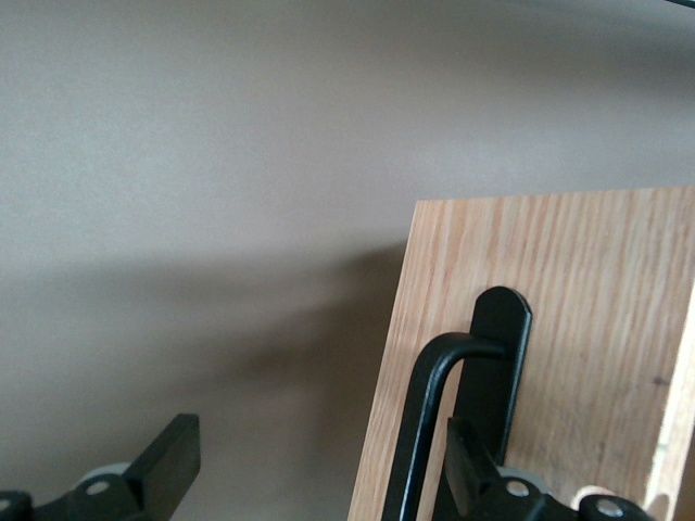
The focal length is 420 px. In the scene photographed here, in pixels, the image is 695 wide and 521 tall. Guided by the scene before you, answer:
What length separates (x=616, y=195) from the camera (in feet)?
0.492

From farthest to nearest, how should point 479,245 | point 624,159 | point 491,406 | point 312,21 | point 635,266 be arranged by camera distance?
point 624,159 → point 312,21 → point 479,245 → point 491,406 → point 635,266

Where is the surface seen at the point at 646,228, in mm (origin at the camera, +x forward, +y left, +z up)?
(139, -98, 13)

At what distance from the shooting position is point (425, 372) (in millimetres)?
160

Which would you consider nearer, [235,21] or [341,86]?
[235,21]

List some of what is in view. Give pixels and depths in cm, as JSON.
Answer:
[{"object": "bent bar", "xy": [430, 423], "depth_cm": 15.6}]

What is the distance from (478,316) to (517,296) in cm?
2.2

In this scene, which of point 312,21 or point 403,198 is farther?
point 403,198

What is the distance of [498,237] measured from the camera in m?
0.194

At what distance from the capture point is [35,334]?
315 mm

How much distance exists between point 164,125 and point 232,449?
0.290m

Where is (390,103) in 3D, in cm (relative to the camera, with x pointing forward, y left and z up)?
(42.0, -4.0, 16.2)

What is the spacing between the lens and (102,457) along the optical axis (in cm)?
34.1

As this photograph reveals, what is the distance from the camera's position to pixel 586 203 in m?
0.159

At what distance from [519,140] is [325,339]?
0.322m

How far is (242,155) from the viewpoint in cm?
36.6

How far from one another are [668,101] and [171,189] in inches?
26.22

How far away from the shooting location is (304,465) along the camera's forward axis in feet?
1.373
